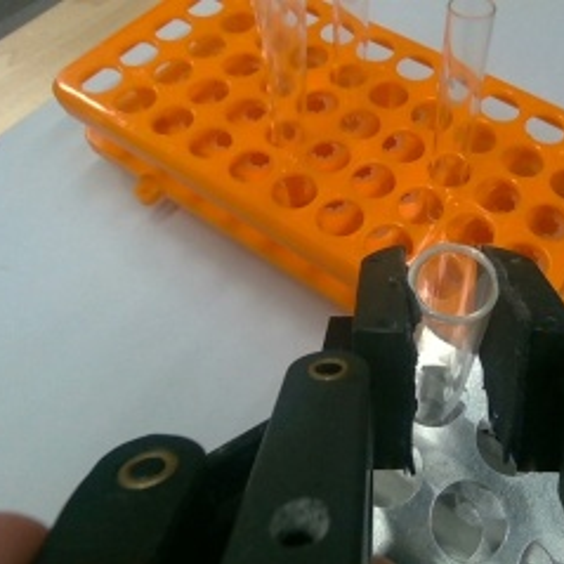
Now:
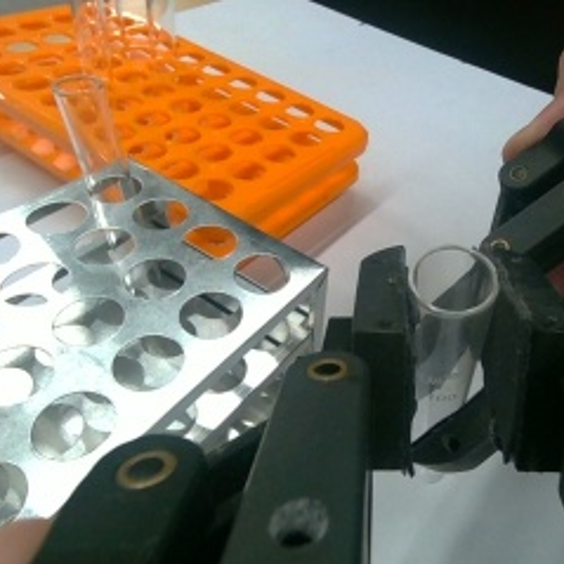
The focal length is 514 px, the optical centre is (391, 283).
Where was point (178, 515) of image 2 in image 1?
on the gripper
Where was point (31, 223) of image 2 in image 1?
hidden
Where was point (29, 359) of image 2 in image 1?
out of view
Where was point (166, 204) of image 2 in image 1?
hidden
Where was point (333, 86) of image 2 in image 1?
[517, 24]
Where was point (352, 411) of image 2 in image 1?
on the gripper
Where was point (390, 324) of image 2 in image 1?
on the gripper
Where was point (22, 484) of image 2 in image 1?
out of view
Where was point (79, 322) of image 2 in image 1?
out of view
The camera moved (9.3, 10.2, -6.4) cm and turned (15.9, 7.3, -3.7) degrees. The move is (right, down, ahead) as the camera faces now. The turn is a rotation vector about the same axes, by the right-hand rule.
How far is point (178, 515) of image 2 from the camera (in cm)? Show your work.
In image 1: it moves with the camera, so can't triangulate
Depth ≈ 5.2 cm
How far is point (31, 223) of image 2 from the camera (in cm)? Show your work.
In image 1: hidden, so can't triangulate
Depth ≈ 17.7 cm
